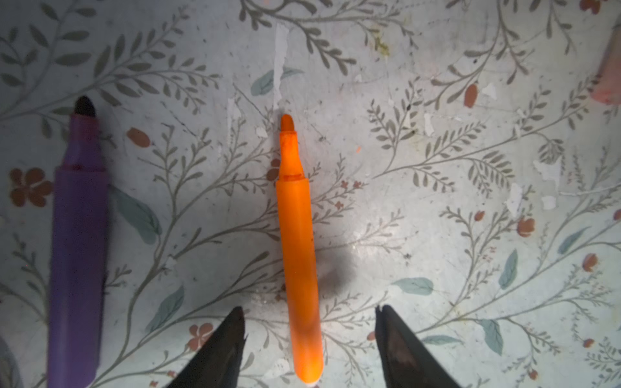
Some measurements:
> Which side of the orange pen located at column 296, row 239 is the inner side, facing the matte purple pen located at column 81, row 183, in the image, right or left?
left
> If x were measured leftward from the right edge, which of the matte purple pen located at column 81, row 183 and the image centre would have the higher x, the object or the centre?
the object
